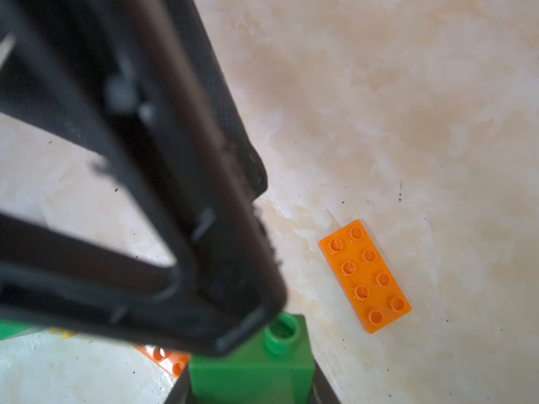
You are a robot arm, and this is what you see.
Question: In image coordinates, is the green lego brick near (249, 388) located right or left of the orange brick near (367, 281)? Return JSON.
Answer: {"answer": "left"}

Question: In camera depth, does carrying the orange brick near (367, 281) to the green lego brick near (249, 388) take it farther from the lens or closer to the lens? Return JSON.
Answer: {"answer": "closer"}

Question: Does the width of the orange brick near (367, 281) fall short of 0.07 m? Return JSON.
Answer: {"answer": true}

